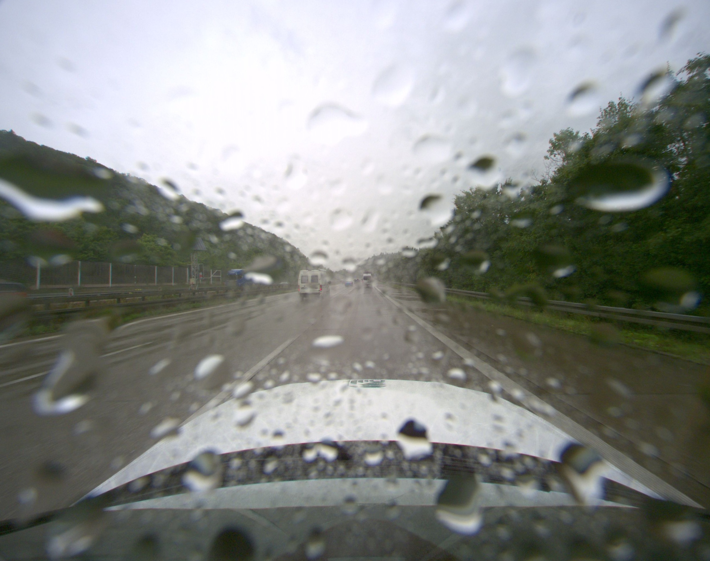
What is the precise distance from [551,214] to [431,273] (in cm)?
2697

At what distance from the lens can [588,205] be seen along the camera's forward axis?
1156 cm

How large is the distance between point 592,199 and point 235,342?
14.4 m

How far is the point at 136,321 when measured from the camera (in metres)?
11.9

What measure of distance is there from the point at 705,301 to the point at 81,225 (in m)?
54.9

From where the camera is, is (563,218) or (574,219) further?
(563,218)

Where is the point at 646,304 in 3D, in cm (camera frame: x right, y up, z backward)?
(998, -89, -926)

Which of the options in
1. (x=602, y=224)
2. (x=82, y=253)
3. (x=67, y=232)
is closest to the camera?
(x=602, y=224)

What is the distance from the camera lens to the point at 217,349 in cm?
619

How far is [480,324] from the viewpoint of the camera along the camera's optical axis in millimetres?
9103

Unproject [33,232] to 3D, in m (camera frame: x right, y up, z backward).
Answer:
(-35.44, 5.00, -28.85)

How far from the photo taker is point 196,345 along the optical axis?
6700 mm

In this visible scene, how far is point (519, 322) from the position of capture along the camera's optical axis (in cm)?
958

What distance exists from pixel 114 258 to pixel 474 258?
4777 cm

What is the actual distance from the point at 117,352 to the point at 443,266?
1257 inches

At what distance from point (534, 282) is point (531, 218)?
407cm

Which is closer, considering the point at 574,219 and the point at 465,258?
the point at 574,219

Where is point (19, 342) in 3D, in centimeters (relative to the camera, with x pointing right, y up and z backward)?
(-998, -183, -779)

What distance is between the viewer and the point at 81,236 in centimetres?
3467

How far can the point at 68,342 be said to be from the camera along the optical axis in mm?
7355

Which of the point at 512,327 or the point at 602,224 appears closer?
the point at 512,327

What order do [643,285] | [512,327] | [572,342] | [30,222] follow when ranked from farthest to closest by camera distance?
[30,222] → [643,285] → [512,327] → [572,342]

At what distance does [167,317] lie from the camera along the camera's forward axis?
41.1 feet
